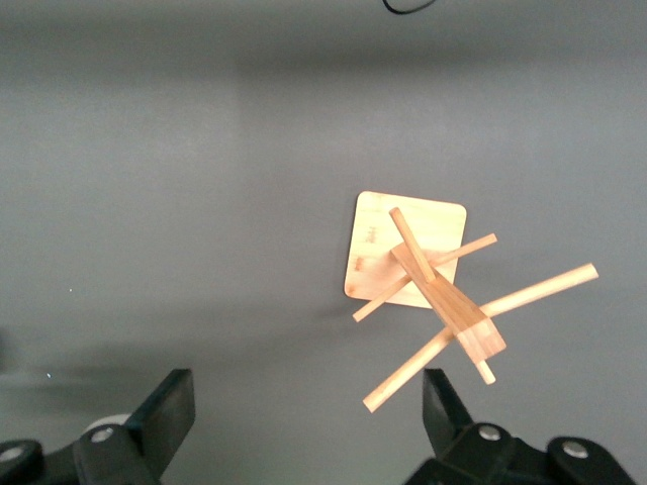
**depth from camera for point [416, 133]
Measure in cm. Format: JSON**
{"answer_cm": 56.8}

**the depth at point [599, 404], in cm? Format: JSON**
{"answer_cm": 62.5}

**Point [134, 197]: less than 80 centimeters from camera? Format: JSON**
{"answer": true}

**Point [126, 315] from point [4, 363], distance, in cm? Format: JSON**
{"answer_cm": 22.4}

